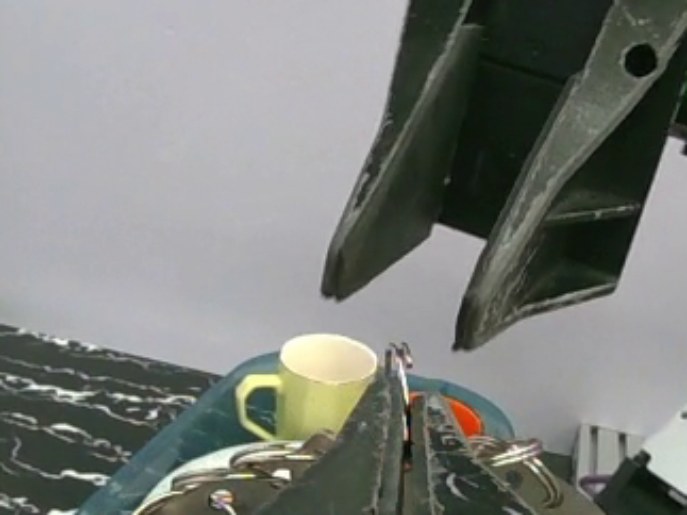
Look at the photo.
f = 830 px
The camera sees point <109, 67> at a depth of 87.3 centimeters.
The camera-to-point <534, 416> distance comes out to 86.6 centimeters.
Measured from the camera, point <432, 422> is 12.2 centimeters away.
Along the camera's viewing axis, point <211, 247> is 90.5 centimeters out.
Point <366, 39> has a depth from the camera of 79.1 centimeters.
